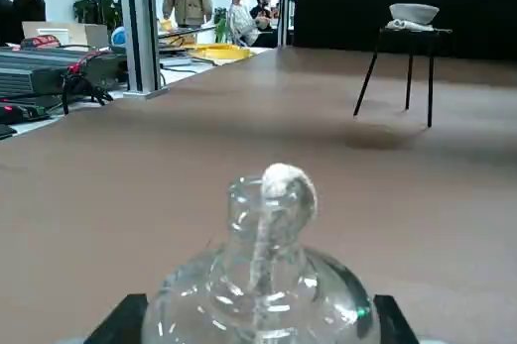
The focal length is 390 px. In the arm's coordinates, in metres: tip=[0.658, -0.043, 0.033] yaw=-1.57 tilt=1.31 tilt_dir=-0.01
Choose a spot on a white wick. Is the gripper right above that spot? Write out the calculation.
White wick: at (287, 178)
Going straight down, the gripper lands at: (263, 299)
Error right in the picture ≈ 0.009 m
Error up in the picture ≈ -0.017 m (as if seen from straight overhead; perspective puts the point's pixel above the landing spot)
Picture right, in the arm's axes = (cos(yaw), sin(yaw)) = (cos(-1.57), sin(-1.57)) = (0.001, -1.000)
Picture up, in the arm's axes = (-sin(yaw), cos(yaw)) = (1.000, 0.001)
Move = error right × picture right + error up × picture up = 0.009 × (0.001, -1.000) + (-0.017) × (1.000, 0.001) = (-0.017, -0.009) m
Goal = tip + move = (0.658, -0.043) + (-0.017, -0.009) = (0.641, -0.052) m
Length of the move = √((-0.017)² + (-0.009)²) = 0.019 m
Lined up (within 0.02 m)? 0.019 < 0.02, so yes
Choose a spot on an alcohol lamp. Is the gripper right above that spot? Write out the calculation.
Alcohol lamp: at (262, 337)
Going straight down, the gripper lands at: (263, 299)
Error right in the picture ≈ 0.003 m
Error up in the picture ≈ -0.045 m
Picture right, in the arm's axes = (cos(yaw), sin(yaw)) = (cos(-1.57), sin(-1.57)) = (0.001, -1.000)
Picture up, in the arm's axes = (-sin(yaw), cos(yaw)) = (1.000, 0.001)
Move = error right × picture right + error up × picture up = 0.003 × (0.001, -1.000) + (-0.045) × (1.000, 0.001) = (-0.045, -0.003) m
Goal = tip + move = (0.658, -0.043) + (-0.045, -0.003) = (0.613, -0.046) m
Length of the move = √((-0.045)² + (-0.003)²) = 0.045 m
Lined up (within 0.02 m)? 0.045 ≥ 0.02, so no
